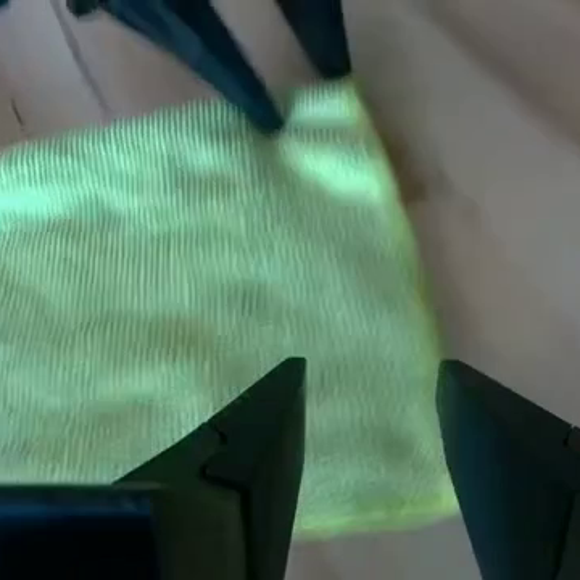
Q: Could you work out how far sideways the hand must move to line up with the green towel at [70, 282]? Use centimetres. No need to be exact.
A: 10 centimetres to the left, more or less.
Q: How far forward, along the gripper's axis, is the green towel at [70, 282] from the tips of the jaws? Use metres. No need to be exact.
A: Roughly 0.07 metres ahead of the tips.
